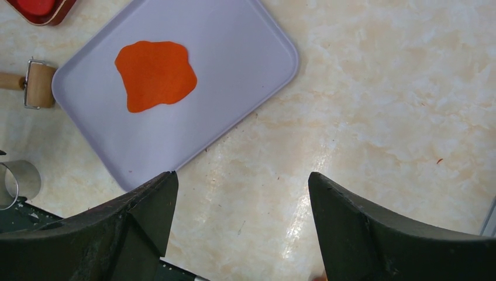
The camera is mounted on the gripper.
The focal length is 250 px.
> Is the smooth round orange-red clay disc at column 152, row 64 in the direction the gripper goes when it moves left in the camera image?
yes
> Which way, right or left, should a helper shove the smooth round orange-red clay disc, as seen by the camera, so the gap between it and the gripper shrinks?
right
